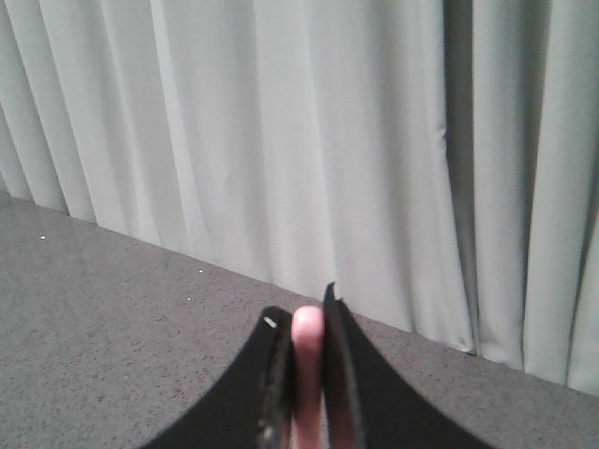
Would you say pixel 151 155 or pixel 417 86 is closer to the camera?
pixel 417 86

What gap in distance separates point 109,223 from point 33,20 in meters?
0.42

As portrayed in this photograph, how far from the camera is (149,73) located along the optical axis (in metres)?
0.74

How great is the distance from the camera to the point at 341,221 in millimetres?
651

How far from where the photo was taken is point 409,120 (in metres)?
0.54

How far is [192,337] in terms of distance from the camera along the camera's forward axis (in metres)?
0.69

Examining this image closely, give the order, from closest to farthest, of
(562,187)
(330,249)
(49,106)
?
(562,187), (330,249), (49,106)

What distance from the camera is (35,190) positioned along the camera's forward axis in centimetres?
111.2

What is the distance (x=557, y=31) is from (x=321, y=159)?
0.30 metres

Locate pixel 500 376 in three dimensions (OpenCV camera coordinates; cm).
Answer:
(25.8, 20.6, 58.9)

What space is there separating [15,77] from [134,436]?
2.673ft

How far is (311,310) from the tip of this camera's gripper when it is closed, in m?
0.01

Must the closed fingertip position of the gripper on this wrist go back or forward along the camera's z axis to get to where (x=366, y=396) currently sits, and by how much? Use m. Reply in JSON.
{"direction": "back", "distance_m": 0.044}

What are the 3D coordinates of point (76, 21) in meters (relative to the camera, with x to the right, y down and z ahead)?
(-0.378, -0.329, 0.798)

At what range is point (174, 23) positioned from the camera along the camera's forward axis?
66.9cm

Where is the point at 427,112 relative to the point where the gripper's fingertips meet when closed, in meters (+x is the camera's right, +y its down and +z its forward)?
(0.141, -0.143, 0.392)

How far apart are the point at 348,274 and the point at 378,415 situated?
628 millimetres

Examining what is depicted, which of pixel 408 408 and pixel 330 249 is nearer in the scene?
pixel 408 408

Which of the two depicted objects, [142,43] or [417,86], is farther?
[142,43]

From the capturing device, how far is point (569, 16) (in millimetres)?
412

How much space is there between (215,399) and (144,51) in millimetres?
754

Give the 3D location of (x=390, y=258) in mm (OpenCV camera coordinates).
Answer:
(129, 62, 633)

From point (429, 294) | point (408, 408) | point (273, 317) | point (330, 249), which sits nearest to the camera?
point (408, 408)

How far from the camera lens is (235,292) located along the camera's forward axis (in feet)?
2.56

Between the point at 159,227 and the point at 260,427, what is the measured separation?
88.0 cm

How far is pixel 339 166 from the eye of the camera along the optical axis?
2.016 ft

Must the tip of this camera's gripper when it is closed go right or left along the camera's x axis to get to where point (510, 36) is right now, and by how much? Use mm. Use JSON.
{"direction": "right", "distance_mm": 202}
